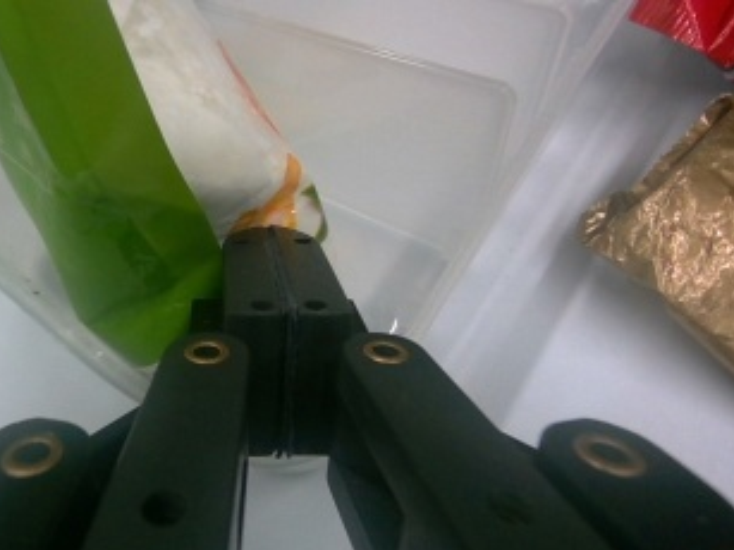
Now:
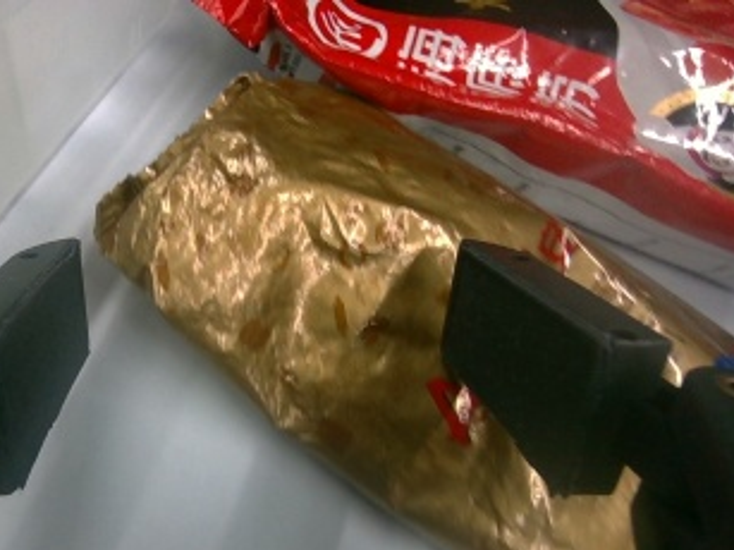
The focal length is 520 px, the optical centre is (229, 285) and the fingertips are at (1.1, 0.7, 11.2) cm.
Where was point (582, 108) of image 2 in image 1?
out of view
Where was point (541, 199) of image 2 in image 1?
out of view
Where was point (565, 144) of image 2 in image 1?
out of view
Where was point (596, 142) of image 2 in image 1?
out of view
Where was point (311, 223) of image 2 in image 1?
out of view
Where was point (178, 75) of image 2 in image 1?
[617, 98]
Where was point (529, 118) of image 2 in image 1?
out of view
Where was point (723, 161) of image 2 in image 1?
out of view
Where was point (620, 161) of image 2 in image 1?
out of view
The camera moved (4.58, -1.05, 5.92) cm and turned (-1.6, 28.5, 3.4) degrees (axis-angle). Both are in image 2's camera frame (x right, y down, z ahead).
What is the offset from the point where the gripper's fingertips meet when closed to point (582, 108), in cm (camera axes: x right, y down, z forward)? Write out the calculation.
In image 1: out of view, so can't triangulate
Estimated depth ≈ 14.4 cm
Right of the camera ≈ 9.9 cm
Down from the camera ≈ -5.0 cm
From the fingertips = (right, down, depth) − fingertips = (9.9, -5.0, 14.4) − (1.1, 0.7, 11.2) = (8.8, -5.7, 3.2) cm
Would closing now pinch that exact spot? no
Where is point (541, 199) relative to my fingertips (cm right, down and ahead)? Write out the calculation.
In image 1: out of view, so can't triangulate
Estimated depth ≈ 15.0 cm
Right of the camera = (x − centre x) × depth ÷ focal length = (541 − 229) × 15.0 ÷ 520 = 9.0 cm
Down from the camera = (y − centre y) × depth ÷ focal length = (199 − 285) × 15.0 ÷ 520 = -2.5 cm
From the fingertips = (right, down, depth) − fingertips = (9.0, -2.5, 15.0) − (1.1, 0.7, 11.2) = (7.9, -3.2, 3.8) cm
Would closing now pinch that exact spot? no
